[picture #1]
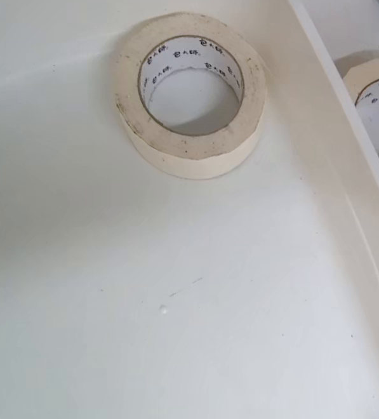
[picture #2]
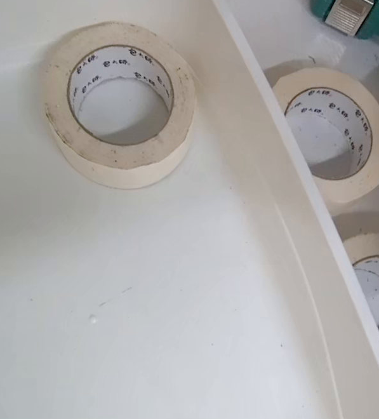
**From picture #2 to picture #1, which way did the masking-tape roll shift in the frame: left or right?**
right

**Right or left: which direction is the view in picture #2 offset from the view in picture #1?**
right

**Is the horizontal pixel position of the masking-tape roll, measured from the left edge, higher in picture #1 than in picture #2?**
yes

